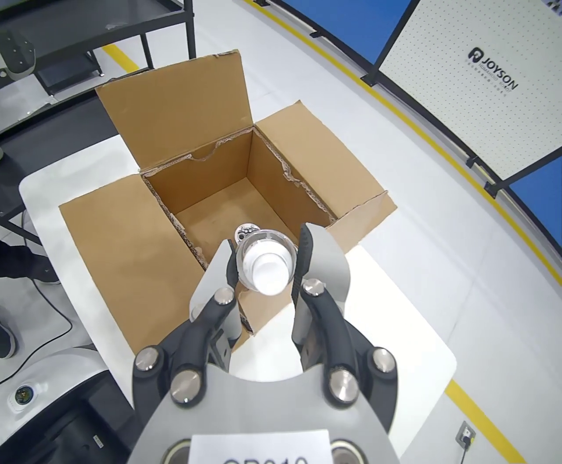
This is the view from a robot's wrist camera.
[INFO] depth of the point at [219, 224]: 486 mm
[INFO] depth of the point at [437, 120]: 1806 mm
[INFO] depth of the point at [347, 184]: 400 mm
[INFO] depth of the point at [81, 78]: 1244 mm
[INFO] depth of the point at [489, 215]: 1609 mm
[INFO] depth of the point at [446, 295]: 1257 mm
